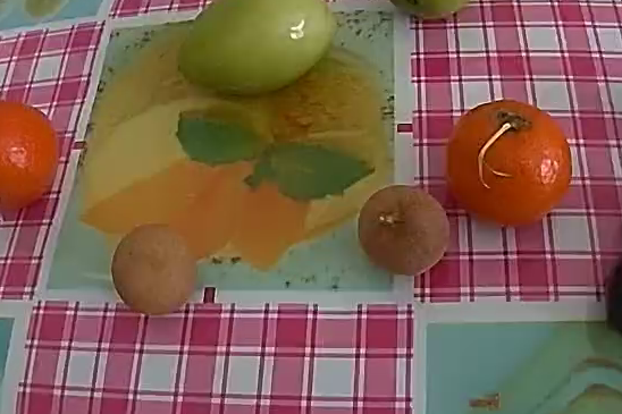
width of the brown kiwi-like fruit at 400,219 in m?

approximately 0.026 metres

